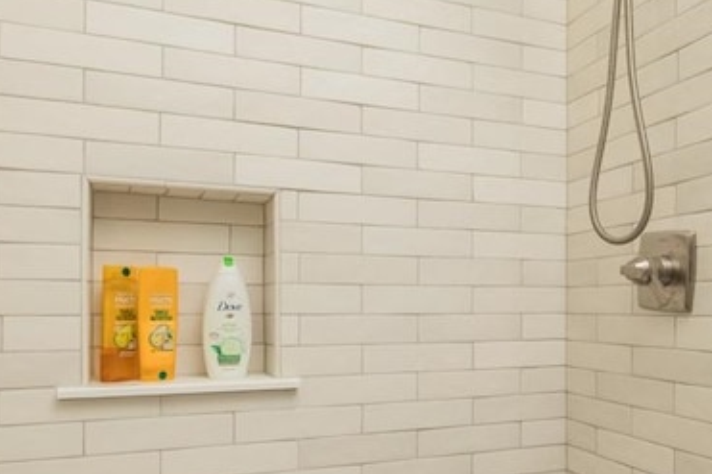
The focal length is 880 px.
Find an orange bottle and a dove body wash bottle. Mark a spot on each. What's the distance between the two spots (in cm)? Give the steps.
Orange bottle: pixel (158, 321), depth ≈ 151.1 cm
Dove body wash bottle: pixel (227, 323), depth ≈ 155.0 cm
Difference in the image plane ≈ 10.8 cm
Depth difference = 155.0 - 151.1 = 3.9 cm
Straight-line distance = √(difference in the image plane² + depth difference²) = √(10.8² + 3.9²) = 11.5 cm
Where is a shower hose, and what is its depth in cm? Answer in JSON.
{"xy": [626, 33], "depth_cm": 149.2}
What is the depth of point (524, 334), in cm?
179.6
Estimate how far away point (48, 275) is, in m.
1.408
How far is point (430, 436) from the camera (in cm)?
170.0
